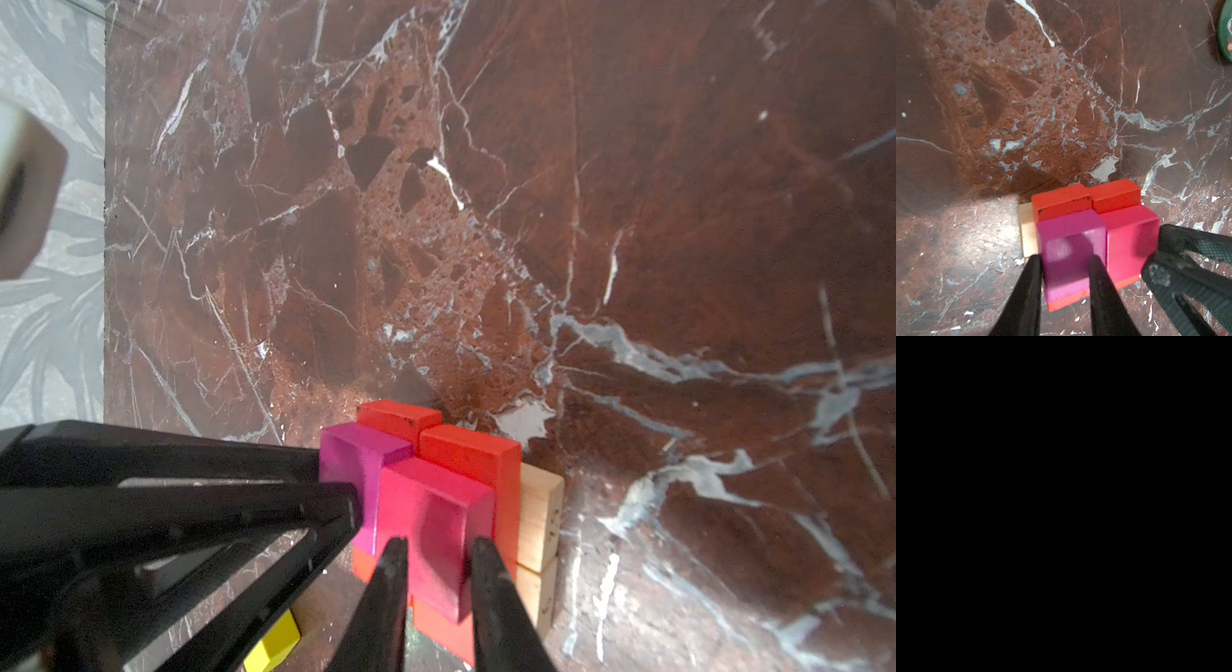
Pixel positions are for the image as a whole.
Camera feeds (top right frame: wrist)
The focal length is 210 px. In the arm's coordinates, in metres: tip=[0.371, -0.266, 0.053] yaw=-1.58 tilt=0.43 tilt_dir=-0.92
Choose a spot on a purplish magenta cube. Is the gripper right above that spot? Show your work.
Purplish magenta cube: pixel (1071, 238)
Going straight down, the gripper lands at: (1066, 270)
Error right in the picture ≈ 0.002 m
Error up in the picture ≈ 0.015 m
Picture right, in the arm's axes = (cos(yaw), sin(yaw)) = (cos(-1.58), sin(-1.58)) = (-0.009, -1.000)
Picture up, in the arm's axes = (-sin(yaw), cos(yaw)) = (1.000, -0.009)
Move = error right × picture right + error up × picture up = 0.002 × (-0.009, -1.000) + 0.015 × (1.000, -0.009) = (0.015, -0.002) m
Target = tip + move = (0.371, -0.266) + (0.015, -0.002) = (0.386, -0.268) m
Length of the move = √(0.015² + (-0.002)²) = 0.015 m
Lined up (within 0.02 m)? 0.015 < 0.02, so yes
